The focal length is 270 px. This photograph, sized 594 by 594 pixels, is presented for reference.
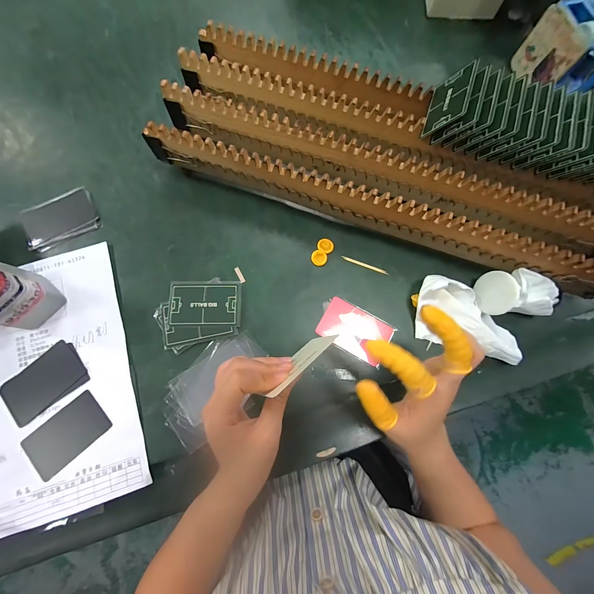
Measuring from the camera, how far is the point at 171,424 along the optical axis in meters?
0.303

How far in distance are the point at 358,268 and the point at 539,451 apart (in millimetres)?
1233

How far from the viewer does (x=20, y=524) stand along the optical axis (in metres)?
0.278

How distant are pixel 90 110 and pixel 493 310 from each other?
2.063 feet

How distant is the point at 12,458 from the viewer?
0.292 meters

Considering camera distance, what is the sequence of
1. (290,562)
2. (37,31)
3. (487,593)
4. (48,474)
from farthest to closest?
(37,31)
(48,474)
(290,562)
(487,593)

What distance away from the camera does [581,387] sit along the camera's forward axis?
1.042 metres

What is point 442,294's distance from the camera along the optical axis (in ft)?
1.074

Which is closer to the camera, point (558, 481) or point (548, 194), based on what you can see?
point (548, 194)

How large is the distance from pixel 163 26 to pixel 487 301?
656mm

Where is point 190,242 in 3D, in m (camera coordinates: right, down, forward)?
(-0.141, -0.071, 0.351)

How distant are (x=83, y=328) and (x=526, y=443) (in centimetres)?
142.7

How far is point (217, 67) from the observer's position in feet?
1.095

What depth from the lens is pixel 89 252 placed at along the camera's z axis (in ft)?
1.146

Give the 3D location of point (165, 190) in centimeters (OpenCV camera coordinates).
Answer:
(-18.2, -14.8, 36.9)

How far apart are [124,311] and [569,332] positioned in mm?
575

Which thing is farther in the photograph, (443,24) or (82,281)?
(443,24)

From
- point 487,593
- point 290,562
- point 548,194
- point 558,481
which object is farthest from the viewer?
point 558,481

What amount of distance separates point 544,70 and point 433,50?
16.5 centimetres

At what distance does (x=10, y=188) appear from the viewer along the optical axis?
370 mm

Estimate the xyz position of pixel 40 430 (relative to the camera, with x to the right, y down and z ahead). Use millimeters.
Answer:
(-292, 151, 302)

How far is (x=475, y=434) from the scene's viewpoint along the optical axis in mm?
987

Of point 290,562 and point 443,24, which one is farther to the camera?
point 443,24
